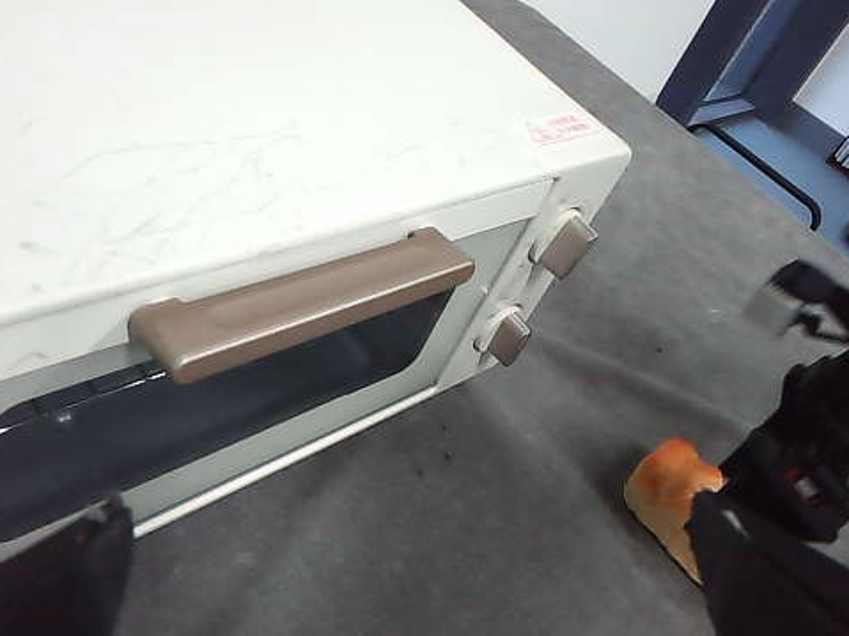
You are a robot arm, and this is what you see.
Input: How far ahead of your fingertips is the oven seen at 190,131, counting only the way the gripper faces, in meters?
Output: 0.197m
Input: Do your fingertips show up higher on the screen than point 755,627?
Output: yes
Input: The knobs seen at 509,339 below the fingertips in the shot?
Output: no
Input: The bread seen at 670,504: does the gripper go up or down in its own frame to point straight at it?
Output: down
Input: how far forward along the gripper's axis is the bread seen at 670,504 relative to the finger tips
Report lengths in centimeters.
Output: 31.9cm
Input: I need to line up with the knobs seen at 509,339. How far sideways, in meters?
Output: right: 0.055m
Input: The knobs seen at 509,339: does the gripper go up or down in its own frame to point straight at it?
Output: down
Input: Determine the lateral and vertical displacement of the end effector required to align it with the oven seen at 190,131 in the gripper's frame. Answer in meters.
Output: left: 0.083m, up: 0.034m
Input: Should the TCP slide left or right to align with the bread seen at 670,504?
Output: right
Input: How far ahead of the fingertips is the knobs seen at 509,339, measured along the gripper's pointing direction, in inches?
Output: 13.1in
